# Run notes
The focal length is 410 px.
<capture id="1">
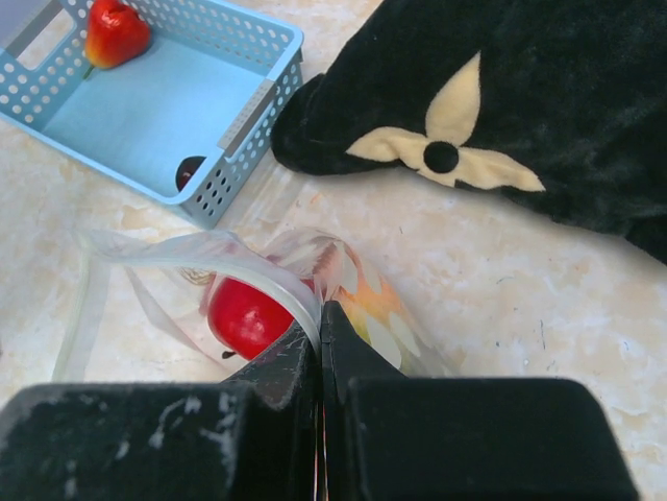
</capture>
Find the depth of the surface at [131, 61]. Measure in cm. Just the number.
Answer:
50.1
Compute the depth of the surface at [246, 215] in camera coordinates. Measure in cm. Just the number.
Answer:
41.4
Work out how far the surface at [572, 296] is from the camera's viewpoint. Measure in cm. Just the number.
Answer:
35.2
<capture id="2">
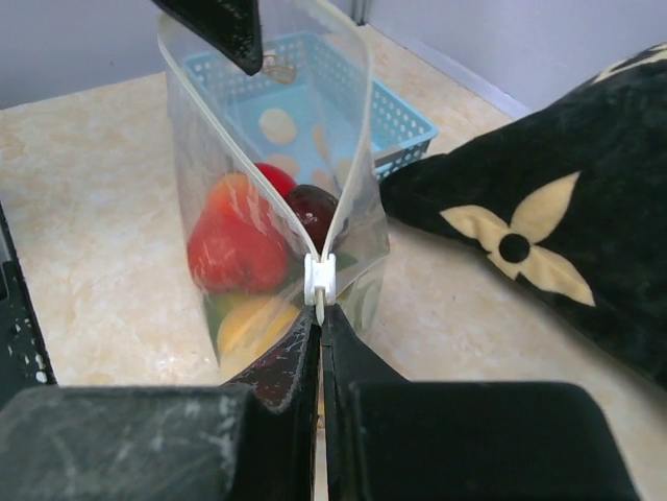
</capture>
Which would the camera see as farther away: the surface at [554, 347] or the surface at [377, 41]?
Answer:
surface at [377, 41]
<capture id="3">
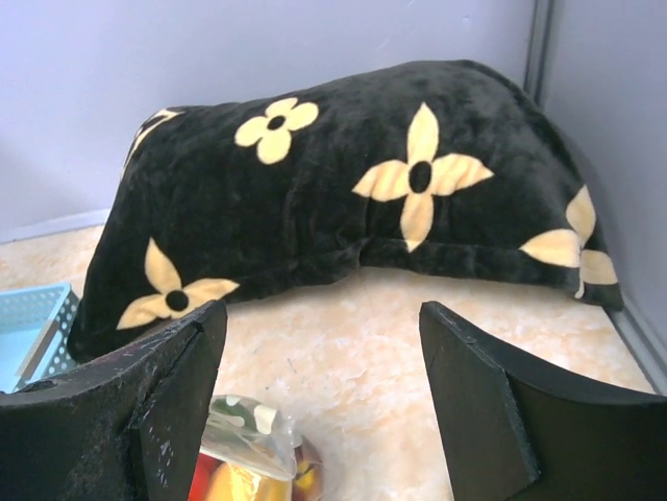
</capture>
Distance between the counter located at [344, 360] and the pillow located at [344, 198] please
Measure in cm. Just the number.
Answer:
19.2
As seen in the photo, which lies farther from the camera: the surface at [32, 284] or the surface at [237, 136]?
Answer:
surface at [32, 284]
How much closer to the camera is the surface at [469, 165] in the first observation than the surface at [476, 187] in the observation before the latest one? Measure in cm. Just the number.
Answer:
6.6
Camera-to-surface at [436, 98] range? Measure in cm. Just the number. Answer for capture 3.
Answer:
48.6
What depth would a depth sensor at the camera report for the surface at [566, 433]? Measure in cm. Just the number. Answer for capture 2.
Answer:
3.5
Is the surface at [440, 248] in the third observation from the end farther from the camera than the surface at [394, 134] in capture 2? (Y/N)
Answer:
N.
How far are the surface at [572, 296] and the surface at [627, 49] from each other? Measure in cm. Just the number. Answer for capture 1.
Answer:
19.8
